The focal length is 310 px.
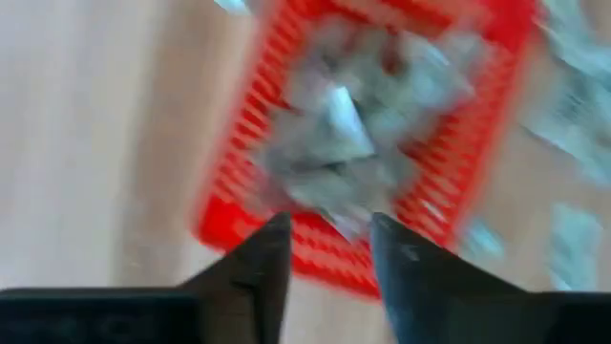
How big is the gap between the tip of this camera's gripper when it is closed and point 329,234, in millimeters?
71

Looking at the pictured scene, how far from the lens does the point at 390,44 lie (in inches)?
7.05

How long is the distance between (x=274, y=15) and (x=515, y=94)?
16.2cm

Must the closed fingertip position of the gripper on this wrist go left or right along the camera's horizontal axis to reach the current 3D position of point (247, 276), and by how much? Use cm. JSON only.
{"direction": "left", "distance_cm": 2.2}

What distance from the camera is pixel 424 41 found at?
0.580 feet

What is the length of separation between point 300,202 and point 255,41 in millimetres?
101

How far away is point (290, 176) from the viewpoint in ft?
0.562

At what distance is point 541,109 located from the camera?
0.663 feet

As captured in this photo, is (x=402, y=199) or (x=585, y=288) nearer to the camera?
(x=402, y=199)

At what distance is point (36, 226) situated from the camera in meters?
0.182

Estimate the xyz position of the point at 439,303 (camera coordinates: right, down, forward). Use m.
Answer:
(0.026, 0.026, 0.061)

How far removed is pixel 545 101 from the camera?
202 mm

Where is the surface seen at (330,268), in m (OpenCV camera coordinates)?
(0.011, 0.046, 0.152)

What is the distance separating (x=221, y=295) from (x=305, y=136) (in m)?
0.129

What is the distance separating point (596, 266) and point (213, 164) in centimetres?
26.6

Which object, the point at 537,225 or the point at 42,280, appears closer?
the point at 42,280

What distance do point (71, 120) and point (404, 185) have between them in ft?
0.655

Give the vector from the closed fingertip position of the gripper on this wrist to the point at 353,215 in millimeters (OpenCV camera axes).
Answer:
(15, 3, 64)

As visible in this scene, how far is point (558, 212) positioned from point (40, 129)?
13.07 inches

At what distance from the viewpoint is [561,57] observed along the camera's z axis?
202 millimetres

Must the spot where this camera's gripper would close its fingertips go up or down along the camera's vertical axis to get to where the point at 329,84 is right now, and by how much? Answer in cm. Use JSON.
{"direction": "up", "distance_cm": 6.8}

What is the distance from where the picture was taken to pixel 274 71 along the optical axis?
0.173 meters

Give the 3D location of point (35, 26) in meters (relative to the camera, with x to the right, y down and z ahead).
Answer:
(-0.156, -0.086, 0.176)

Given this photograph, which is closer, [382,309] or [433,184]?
[433,184]

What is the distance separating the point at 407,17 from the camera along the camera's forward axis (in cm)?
17.6
